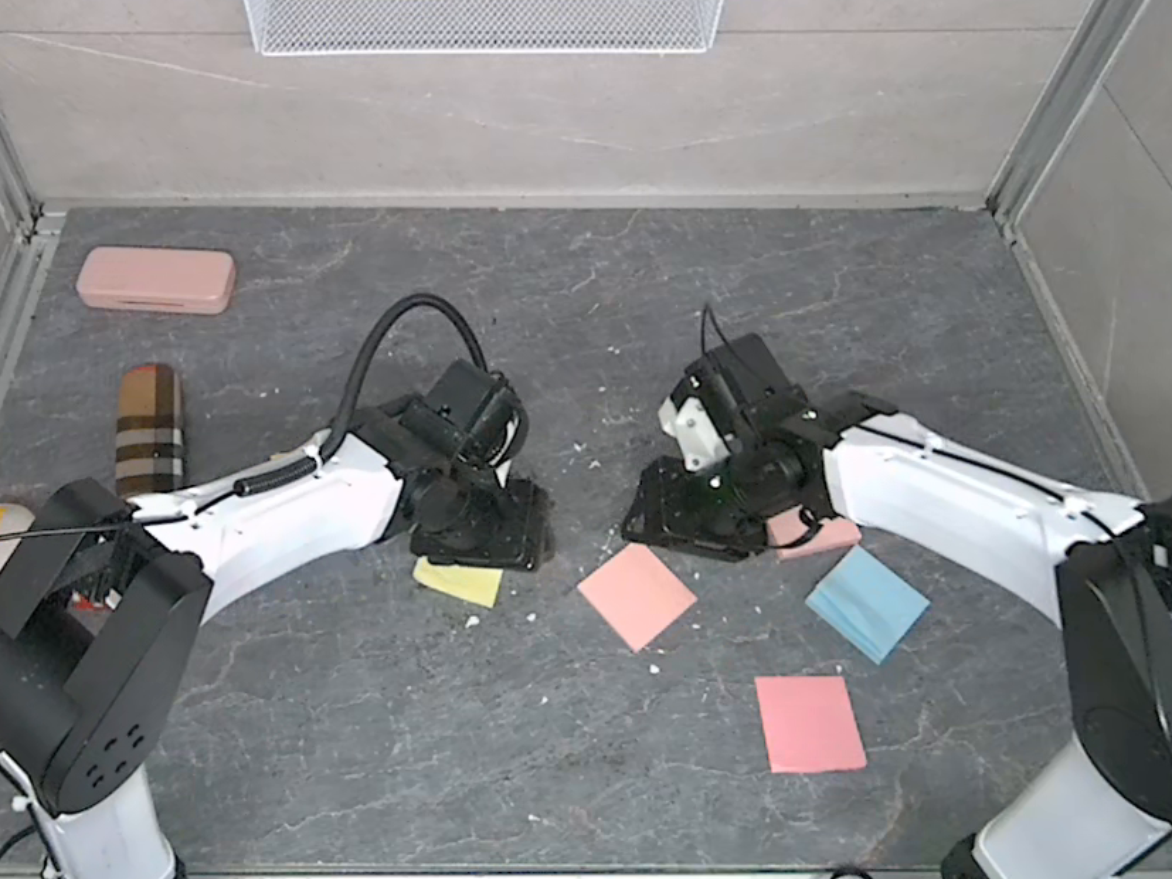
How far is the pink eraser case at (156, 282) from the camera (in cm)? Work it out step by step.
Endpoints: (77, 282), (235, 282)
Actual size ≈ 17.5 cm
Size in the image = 235 - 77 = 158 px
Focal length ≈ 1030 px
Depth = focal length × actual size / size in the image = 1030 × 17.5 / 158 = 114.1 cm
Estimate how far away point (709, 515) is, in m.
0.799
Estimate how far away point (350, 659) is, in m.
0.889
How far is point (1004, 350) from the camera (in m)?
1.112
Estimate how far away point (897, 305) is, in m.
1.148
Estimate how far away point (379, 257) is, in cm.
118.5
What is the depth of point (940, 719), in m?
0.859
